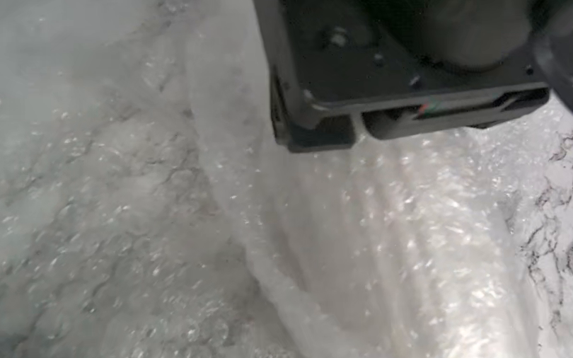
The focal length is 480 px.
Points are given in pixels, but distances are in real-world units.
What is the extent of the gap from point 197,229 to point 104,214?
3.5 centimetres

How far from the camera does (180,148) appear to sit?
223 millimetres

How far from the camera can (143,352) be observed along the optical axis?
188mm

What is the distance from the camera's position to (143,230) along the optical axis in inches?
8.08

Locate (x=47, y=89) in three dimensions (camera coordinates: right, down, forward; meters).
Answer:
(-0.094, -0.035, 0.218)

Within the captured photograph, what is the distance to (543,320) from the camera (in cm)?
23.9

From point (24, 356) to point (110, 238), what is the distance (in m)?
0.04

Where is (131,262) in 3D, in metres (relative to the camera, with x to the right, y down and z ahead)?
(-0.057, 0.030, 0.199)

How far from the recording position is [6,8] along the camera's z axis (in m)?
0.23

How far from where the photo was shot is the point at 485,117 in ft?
0.44

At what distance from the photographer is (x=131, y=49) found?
23.7 centimetres

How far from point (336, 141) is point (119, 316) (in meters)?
0.11

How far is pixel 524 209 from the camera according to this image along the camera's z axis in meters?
0.27

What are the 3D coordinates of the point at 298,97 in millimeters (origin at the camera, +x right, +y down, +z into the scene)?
(4, -18, 111)

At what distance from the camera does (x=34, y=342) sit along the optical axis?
182 mm
